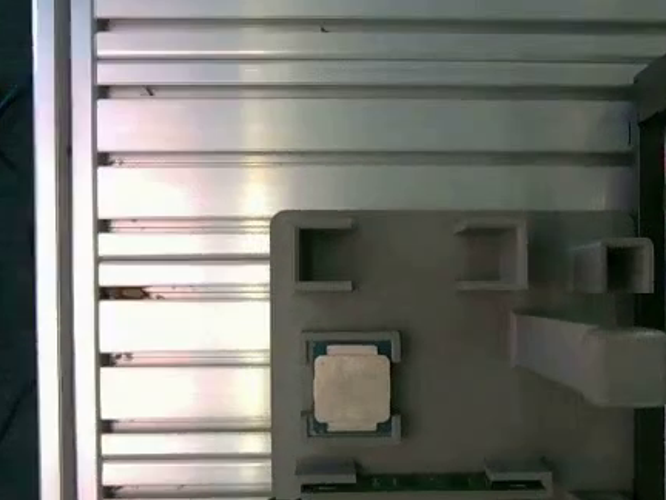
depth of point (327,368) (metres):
0.340
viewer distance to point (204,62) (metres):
0.372
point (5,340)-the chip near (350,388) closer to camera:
chip near (350,388)
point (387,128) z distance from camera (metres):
0.367
